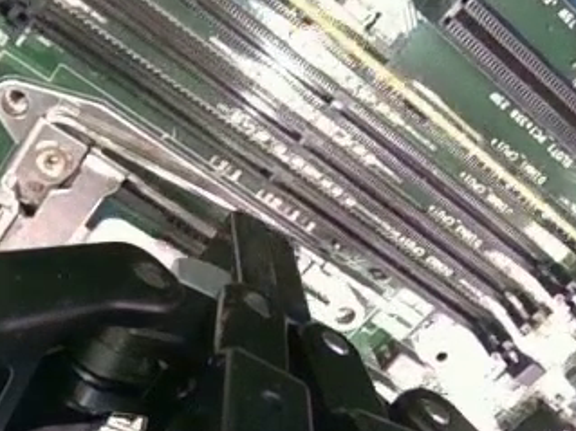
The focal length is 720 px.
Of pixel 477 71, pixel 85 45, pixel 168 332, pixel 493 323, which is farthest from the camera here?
pixel 493 323

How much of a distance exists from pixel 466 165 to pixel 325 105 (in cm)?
3.8

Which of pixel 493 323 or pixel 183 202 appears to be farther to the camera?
pixel 493 323

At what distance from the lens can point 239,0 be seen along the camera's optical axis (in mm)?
147

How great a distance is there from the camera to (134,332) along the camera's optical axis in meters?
0.105

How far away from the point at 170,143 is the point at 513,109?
0.255 ft

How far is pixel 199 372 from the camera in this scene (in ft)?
0.369

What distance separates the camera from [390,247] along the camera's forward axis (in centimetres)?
17.9

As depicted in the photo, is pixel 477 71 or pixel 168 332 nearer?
pixel 168 332

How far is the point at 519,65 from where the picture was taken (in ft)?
0.514

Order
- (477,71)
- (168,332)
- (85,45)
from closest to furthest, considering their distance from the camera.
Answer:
1. (168,332)
2. (85,45)
3. (477,71)

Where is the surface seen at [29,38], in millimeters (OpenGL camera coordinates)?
(-53, 36, -145)

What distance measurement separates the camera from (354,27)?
6.12 inches

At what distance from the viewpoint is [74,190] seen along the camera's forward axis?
0.501ft

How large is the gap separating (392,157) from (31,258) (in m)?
0.093

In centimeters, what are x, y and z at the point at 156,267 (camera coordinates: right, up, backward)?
(-2.2, -0.9, -11.6)

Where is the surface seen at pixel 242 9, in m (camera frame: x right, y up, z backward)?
(-0.009, 0.041, -0.148)

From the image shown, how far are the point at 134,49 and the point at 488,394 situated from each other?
13.7 centimetres

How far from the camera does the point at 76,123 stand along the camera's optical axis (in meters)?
0.150

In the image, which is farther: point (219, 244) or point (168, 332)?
point (219, 244)

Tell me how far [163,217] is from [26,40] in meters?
0.047

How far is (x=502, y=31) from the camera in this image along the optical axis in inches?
6.00

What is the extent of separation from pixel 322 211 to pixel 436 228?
1.12 inches
